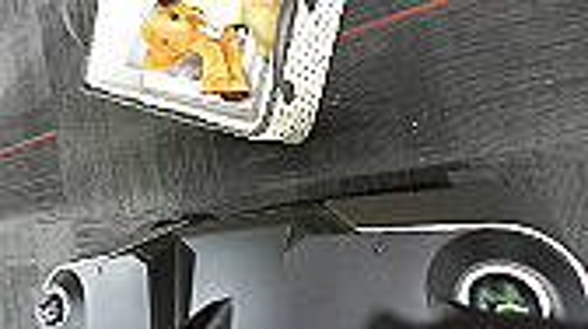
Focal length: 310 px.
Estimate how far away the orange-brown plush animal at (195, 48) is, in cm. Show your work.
Real size ≈ 13.7 cm
Opposite edges: (145, 26), (238, 67)
Apparent size = √((238 - 145)² + (67 - 26)²) = 102 px
Depth = focal length · real size / apparent size = 310 · 13.7 / 102 = 41.6 cm
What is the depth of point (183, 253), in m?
0.414
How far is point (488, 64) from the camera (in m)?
0.451
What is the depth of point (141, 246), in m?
0.422
